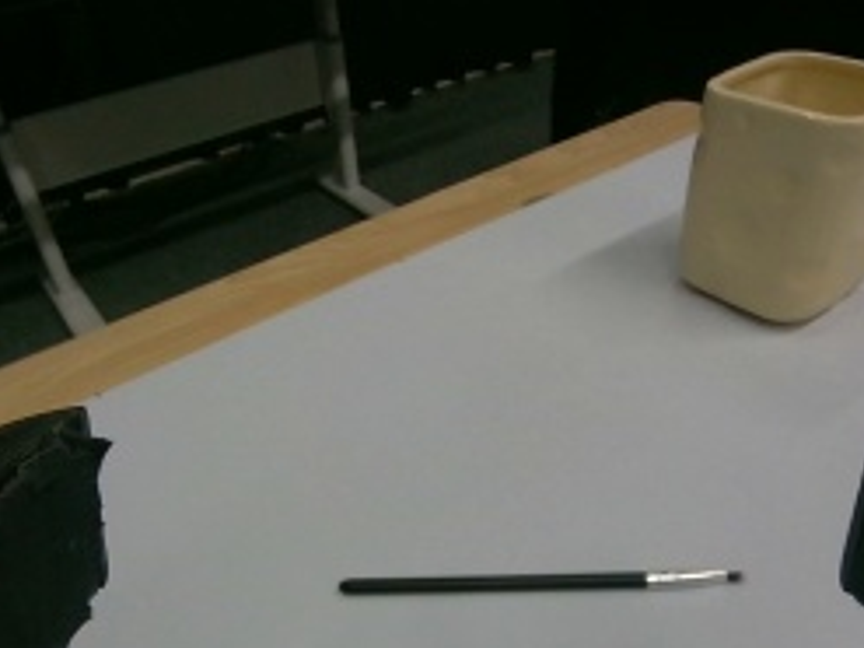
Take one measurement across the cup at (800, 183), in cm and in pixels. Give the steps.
Actual span ≈ 14.0 cm
Endpoints: (771, 321), (828, 54)
Apparent span = √((828 − 771)² + (321 − 54)²) = 273 px
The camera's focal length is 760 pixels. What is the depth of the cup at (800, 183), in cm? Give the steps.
Distance from the camera = focal length × actual span ÷ apparent span = 760 × 14.0 ÷ 273 = 39.0 cm
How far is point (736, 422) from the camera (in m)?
0.35
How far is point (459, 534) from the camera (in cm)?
31.0
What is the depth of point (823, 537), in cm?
29.5
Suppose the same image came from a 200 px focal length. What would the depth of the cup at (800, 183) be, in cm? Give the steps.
Distance from the camera = focal length × actual span ÷ apparent span = 200 × 14.0 ÷ 273 = 10.3 cm
